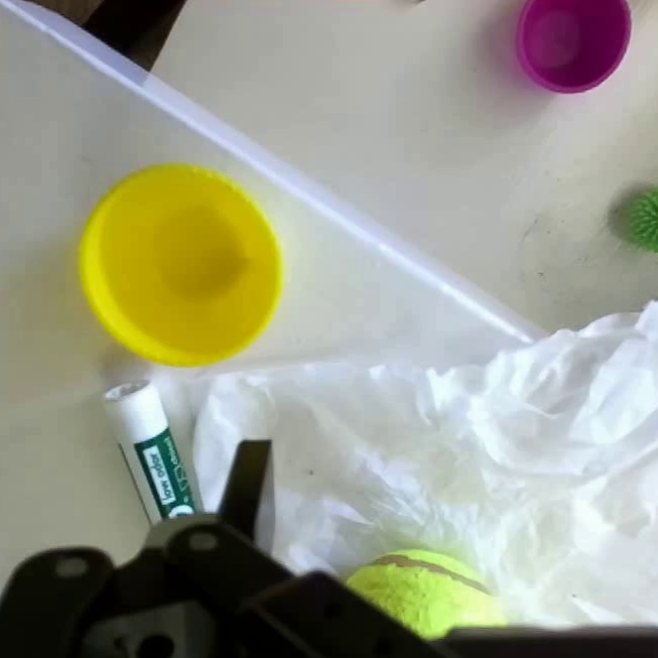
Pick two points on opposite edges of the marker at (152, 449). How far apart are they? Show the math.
True span ≈ 1.8 cm
Edges: (125, 459), (174, 442)
Span in the image = √((174 − 125)² + (459 − 442)²) = 52 px
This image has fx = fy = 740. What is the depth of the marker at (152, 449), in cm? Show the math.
Depth = focal length × true span / span in the image = 740 × 1.8 / 52 = 25.6 cm
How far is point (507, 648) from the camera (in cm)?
9.3
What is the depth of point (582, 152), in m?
0.44
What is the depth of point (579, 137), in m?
0.44
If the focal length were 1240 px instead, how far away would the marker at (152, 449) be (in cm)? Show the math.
Depth = focal length × true span / span in the image = 1240 × 1.8 / 52 = 42.9 cm
